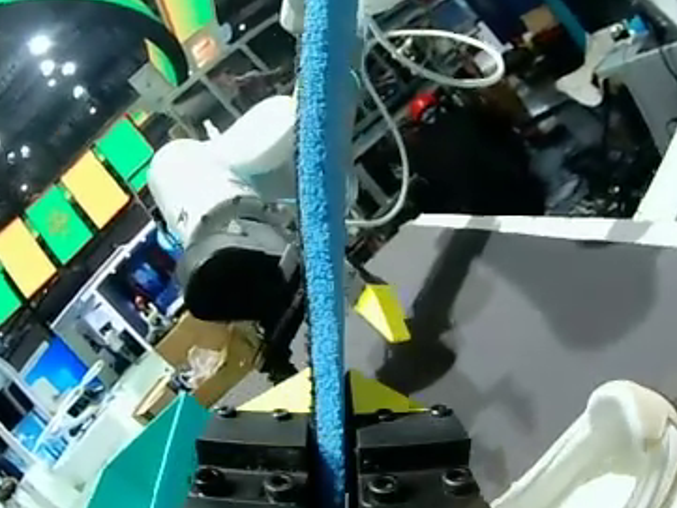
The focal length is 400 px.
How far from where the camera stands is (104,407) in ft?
15.109

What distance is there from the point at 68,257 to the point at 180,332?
463.6cm

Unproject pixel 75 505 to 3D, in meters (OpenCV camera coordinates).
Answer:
(-3.327, 3.280, 3.455)

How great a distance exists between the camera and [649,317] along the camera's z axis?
280 mm

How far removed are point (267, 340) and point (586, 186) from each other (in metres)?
1.967

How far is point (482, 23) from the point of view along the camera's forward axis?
463.9 centimetres

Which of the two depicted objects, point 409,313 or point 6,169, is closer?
point 409,313

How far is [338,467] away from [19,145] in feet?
25.735

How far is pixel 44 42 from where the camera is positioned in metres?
3.843

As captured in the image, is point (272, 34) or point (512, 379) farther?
point (272, 34)

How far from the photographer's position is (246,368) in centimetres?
297.0

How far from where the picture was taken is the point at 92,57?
4913mm

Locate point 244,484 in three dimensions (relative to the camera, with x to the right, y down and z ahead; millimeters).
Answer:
(-20, 50, 74)

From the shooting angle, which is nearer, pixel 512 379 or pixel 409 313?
pixel 512 379

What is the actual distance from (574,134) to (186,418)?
2.726 metres

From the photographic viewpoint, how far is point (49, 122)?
17.812ft

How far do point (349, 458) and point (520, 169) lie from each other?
7.670ft

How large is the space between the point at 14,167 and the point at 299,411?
802.9 cm

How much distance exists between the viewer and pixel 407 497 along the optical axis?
69 millimetres

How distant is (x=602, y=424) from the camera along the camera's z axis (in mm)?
160

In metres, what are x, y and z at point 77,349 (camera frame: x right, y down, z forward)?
(-4.567, 1.763, 5.763)

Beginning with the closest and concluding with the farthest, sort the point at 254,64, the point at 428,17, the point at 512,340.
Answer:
the point at 512,340, the point at 254,64, the point at 428,17

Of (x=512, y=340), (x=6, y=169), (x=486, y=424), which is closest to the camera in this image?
(x=486, y=424)
